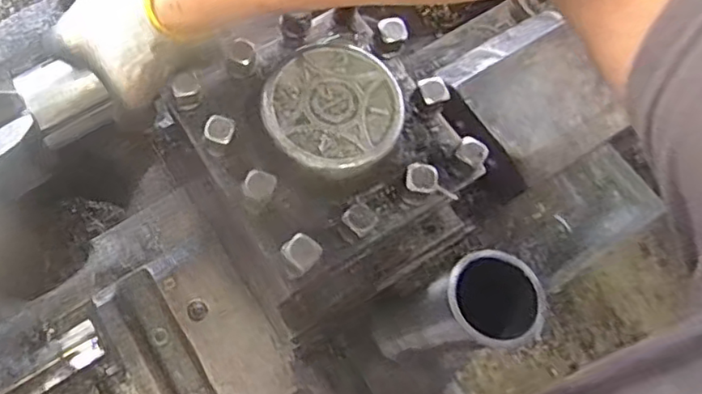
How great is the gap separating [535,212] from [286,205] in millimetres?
299

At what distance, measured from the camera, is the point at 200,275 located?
52.7 centimetres

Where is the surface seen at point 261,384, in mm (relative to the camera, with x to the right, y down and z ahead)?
(-78, 150, 516)

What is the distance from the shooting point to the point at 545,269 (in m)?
0.602

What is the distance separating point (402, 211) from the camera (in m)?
0.398

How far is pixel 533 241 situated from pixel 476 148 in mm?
230

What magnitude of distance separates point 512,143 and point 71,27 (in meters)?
0.339

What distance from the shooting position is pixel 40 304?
1.722ft

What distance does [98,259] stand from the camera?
1.778 ft

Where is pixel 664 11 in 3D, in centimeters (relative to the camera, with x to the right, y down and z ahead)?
(10.4, -6.6, 23.4)

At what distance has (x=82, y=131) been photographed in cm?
40.5

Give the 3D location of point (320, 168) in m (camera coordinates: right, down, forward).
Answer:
(-0.020, -0.017, 0.353)

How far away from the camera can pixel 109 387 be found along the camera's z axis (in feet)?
1.911

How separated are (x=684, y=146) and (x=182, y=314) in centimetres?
39.7

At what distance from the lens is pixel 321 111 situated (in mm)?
359

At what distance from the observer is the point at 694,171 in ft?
0.775
